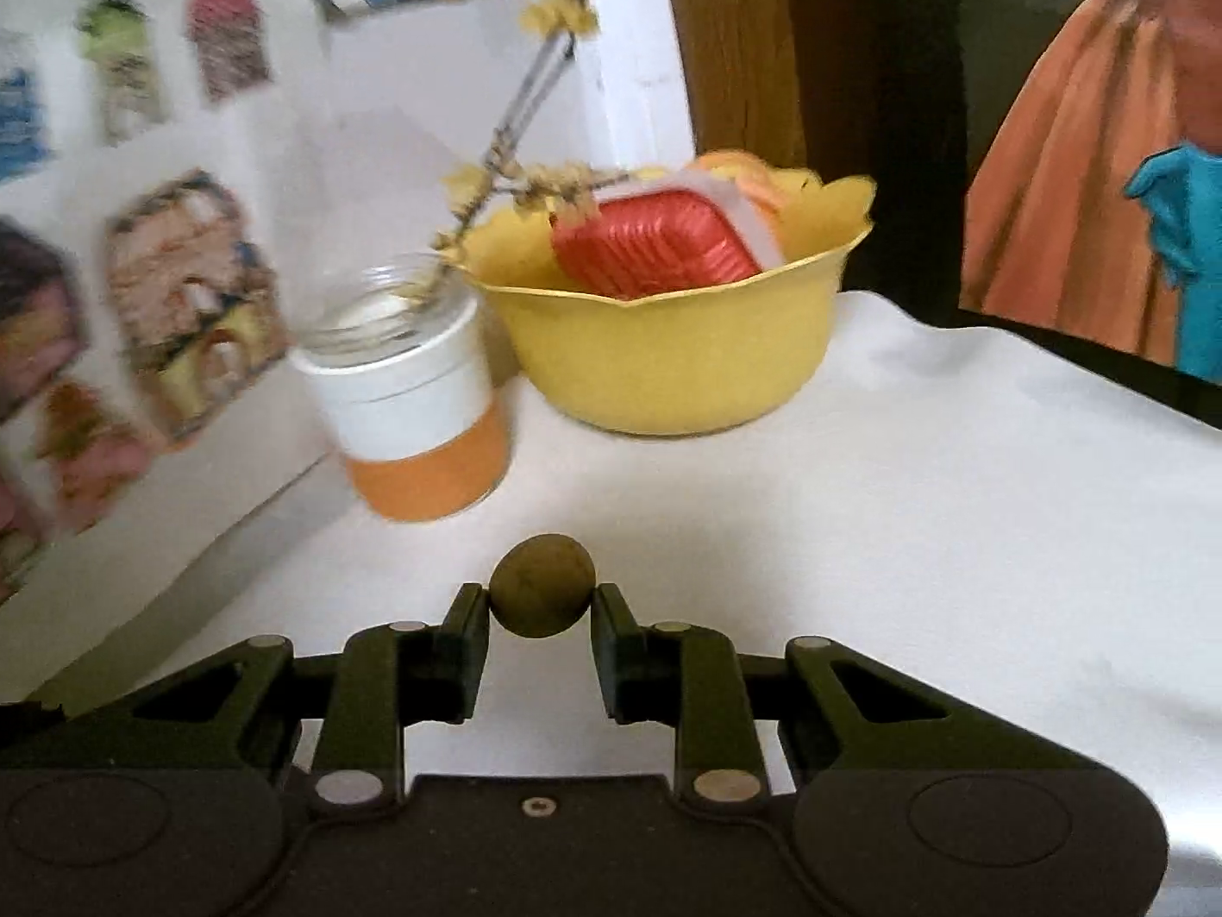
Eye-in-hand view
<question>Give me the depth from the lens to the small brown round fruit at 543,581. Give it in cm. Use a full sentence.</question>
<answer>The small brown round fruit at 543,581 lies at roughly 14.0 centimeters from the camera.</answer>
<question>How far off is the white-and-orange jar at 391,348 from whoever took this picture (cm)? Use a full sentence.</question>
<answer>Measured from the camera, the white-and-orange jar at 391,348 is 24.4 centimeters away.</answer>
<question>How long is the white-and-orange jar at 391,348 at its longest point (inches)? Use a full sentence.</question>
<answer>The span of the white-and-orange jar at 391,348 along its longest direction is 4.7 inches.</answer>
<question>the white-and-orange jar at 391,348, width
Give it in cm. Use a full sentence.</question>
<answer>To grasp the white-and-orange jar at 391,348, the gripper must open about 7.4 centimeters.</answer>
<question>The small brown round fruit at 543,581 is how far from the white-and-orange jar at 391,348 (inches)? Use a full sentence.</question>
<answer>As the crow flies, the white-and-orange jar at 391,348 to the small brown round fruit at 543,581 is 5.4 inches.</answer>
